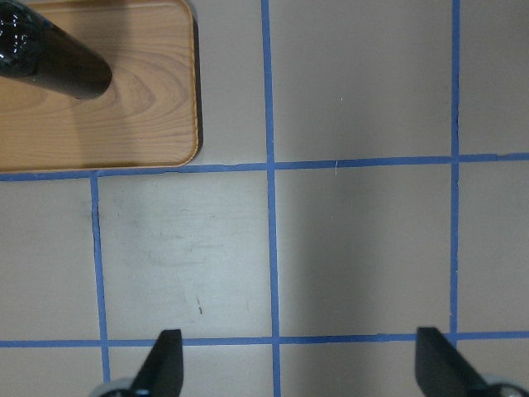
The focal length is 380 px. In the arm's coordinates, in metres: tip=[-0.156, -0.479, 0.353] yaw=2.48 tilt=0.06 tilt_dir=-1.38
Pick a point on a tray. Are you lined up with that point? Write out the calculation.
Tray: at (142, 123)
Going straight down, the gripper lands at: (288, 224)
Offset right in the picture: about -0.194 m
Offset up in the picture: about 0.137 m
Picture right, in the arm's axes = (cos(yaw), sin(yaw)) = (cos(2.48), sin(2.48)) = (-0.789, 0.614)
Picture up, in the arm's axes = (-sin(yaw), cos(yaw)) = (-0.614, -0.789)
Move = offset right * picture right + offset up * picture up = -0.194 * (-0.789, 0.614) + 0.137 * (-0.614, -0.789) = (0.069, -0.227) m
Goal = tip + move = (-0.156, -0.479) + (0.069, -0.227) = (-0.087, -0.706) m
Distance to move = sqrt(0.069^2 + (-0.227)^2) = 0.237 m
Lined up (within 0.02 m)? 0.237 >= 0.02, so no
